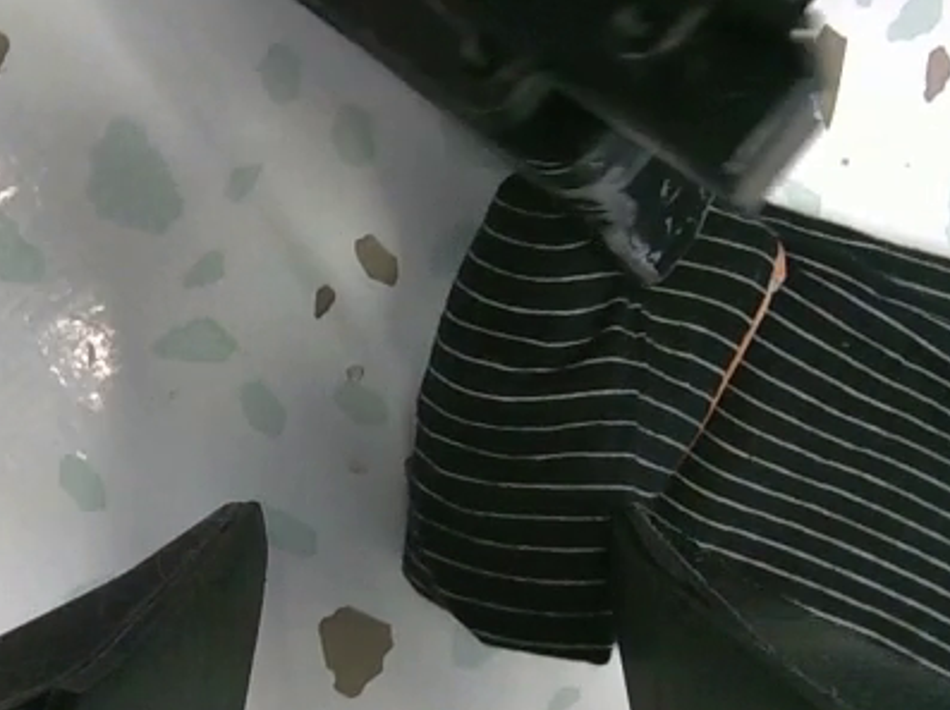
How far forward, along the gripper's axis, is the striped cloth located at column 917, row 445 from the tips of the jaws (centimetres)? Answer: around 3.1 centimetres
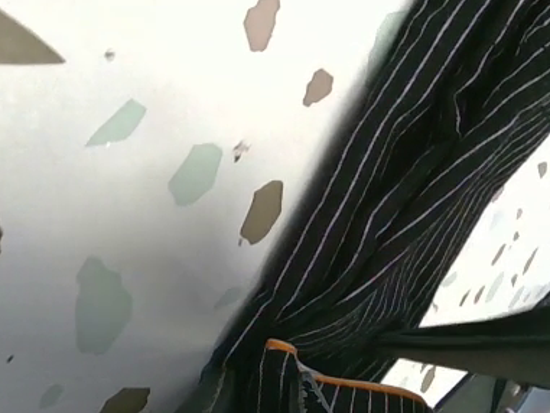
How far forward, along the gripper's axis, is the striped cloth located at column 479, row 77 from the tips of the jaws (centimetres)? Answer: around 6.3 centimetres
